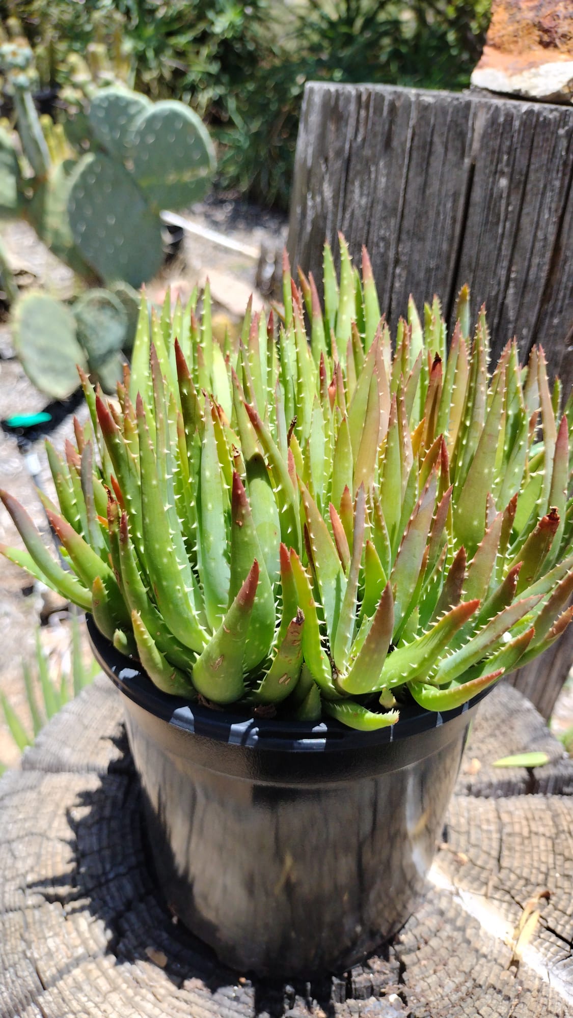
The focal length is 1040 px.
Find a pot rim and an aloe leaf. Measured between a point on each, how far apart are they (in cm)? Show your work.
Pot rim: at (251, 724), depth ≈ 47.6 cm
Aloe leaf: at (164, 549), depth ≈ 46.6 cm
Offset across the image ≈ 8.9 cm
Depth offset = 47.6 - 46.6 = 1.0 cm
Distance = √(offset across the image² + depth offset²) = √(8.9² + 1.0²) = 9.0 cm
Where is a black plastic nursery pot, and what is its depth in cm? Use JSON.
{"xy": [287, 820], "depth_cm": 52.7}
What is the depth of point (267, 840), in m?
0.535
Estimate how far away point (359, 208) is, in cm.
75.7
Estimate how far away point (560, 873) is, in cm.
63.6
